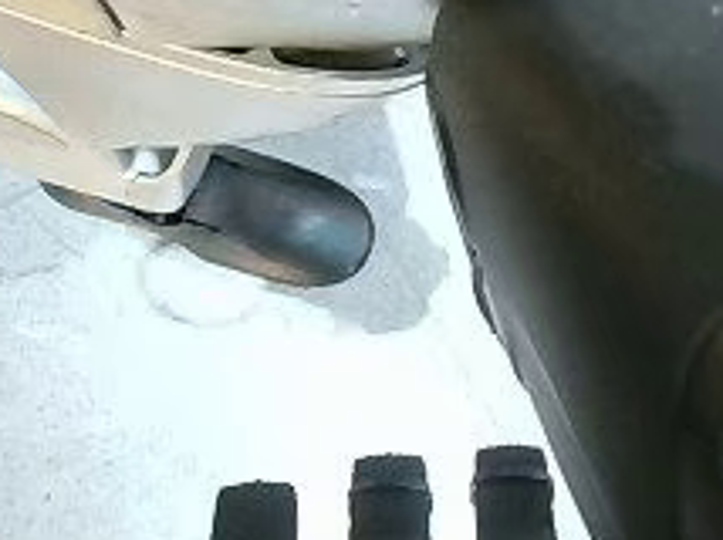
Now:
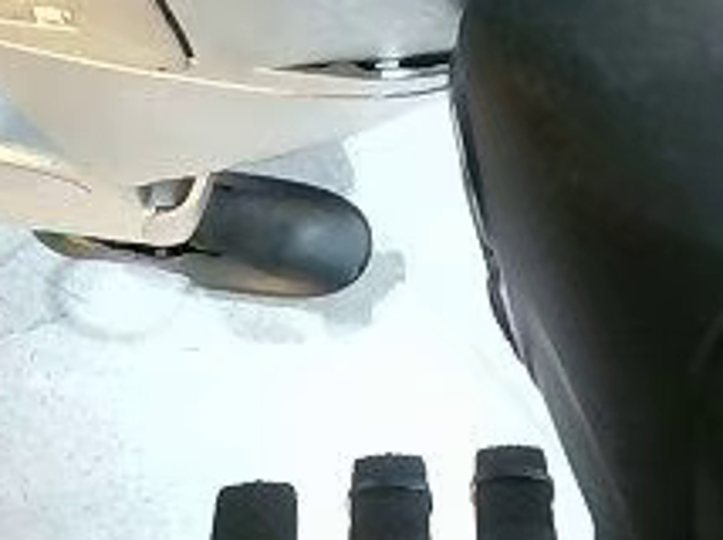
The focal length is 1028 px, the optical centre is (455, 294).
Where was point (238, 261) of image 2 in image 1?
[235, 239]
